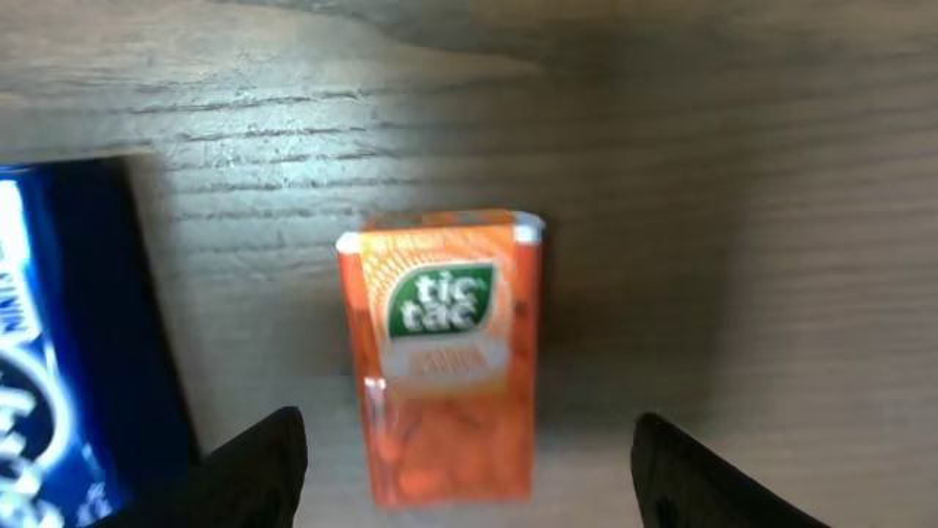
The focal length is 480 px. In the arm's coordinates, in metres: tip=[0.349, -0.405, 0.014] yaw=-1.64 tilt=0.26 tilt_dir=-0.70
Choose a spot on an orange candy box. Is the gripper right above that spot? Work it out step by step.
Orange candy box: pixel (444, 352)
Spot straight below the gripper: (458, 432)
Offset right in the picture ≈ -0.002 m
Offset up in the picture ≈ 0.019 m
Picture right, in the arm's axes = (cos(yaw), sin(yaw)) = (cos(-1.64), sin(-1.64)) = (-0.069, -0.998)
Picture up, in the arm's axes = (-sin(yaw), cos(yaw)) = (0.998, -0.069)
Move = offset right * picture right + offset up * picture up = -0.002 * (-0.069, -0.998) + 0.019 * (0.998, -0.069) = (0.019, 0.001) m
Target = tip + move = (0.349, -0.405) + (0.019, 0.001) = (0.368, -0.404) m
Distance to move = sqrt(0.019^2 + 0.001^2) = 0.019 m
Lined up (within 0.02 m)? 0.019 < 0.02, so yes
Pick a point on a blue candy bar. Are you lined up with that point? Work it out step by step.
Blue candy bar: pixel (60, 352)
Spot straight below the gripper: (458, 432)
Offset right in the picture ≈ -0.075 m
Offset up in the picture ≈ 0.021 m
Picture right, in the arm's axes = (cos(yaw), sin(yaw)) = (cos(-1.64), sin(-1.64)) = (-0.069, -0.998)
Picture up, in the arm's axes = (-sin(yaw), cos(yaw)) = (0.998, -0.069)
Move = offset right * picture right + offset up * picture up = -0.075 * (-0.069, -0.998) + 0.021 * (0.998, -0.069) = (0.026, 0.073) m
Target = tip + move = (0.349, -0.405) + (0.026, 0.073) = (0.375, -0.332) m
Distance to move = sqrt(0.026^2 + 0.073^2) = 0.077 m
Lined up (within 0.02 m)? 0.077 >= 0.02, so no
